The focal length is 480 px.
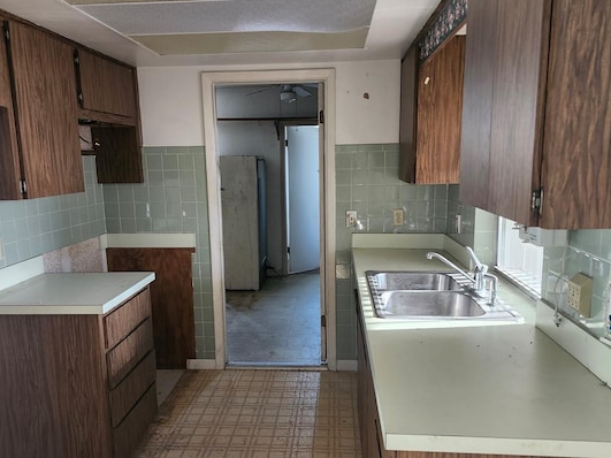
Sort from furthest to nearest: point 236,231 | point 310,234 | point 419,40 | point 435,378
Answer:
point 310,234, point 236,231, point 419,40, point 435,378

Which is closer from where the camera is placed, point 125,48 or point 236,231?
point 125,48

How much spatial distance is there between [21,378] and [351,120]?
2391mm

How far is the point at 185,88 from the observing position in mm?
3258

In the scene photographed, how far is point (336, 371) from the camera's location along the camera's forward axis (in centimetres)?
347

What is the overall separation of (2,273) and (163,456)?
4.05ft

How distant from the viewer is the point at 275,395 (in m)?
3.12

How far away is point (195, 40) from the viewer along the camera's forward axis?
8.34 ft

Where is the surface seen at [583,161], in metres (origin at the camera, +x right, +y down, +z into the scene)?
(0.56, -0.13, 1.00)

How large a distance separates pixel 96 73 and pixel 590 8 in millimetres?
2493

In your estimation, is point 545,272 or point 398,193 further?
point 398,193

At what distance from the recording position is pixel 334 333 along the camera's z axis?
11.4ft

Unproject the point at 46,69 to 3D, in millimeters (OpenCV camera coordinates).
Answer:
(-1213, -746, 2241)

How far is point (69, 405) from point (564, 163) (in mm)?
2143

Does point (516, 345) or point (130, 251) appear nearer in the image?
point (516, 345)

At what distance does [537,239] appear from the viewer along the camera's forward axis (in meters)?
1.49

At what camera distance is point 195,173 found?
131 inches

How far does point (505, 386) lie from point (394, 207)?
2.05 metres

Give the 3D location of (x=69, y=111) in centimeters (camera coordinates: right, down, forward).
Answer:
(-120, -60, 243)

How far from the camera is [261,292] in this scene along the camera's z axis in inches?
218

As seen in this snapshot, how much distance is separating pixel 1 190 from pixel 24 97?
419 millimetres

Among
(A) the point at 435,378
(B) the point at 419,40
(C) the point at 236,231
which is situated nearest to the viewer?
(A) the point at 435,378

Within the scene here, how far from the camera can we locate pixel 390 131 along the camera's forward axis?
3235 millimetres
